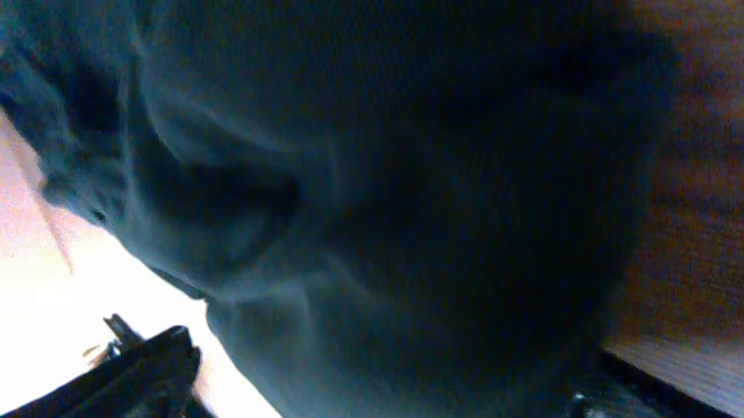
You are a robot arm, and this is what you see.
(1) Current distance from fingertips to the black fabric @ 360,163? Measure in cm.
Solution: It's 4.7 cm.
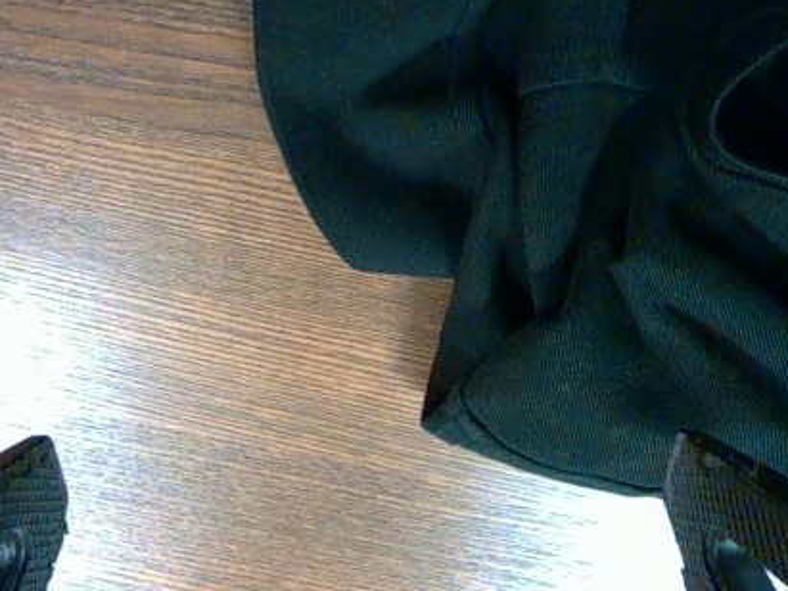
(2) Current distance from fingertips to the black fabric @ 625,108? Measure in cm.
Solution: It's 10.9 cm.
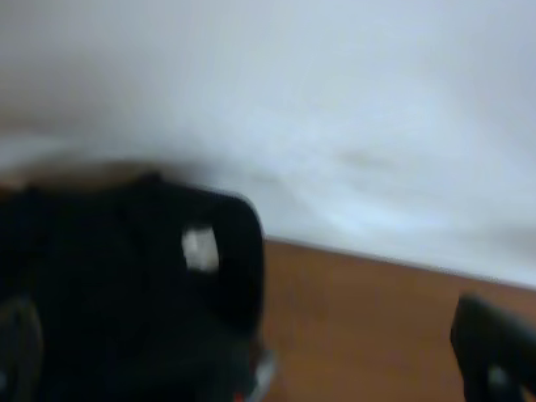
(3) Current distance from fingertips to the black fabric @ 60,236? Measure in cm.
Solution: It's 31.2 cm.
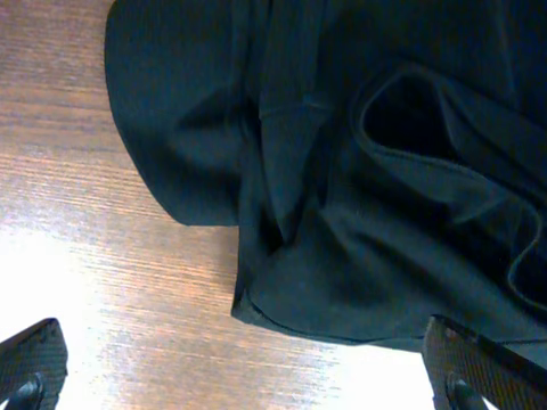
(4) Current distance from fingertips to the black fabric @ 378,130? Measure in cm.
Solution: It's 9.5 cm.
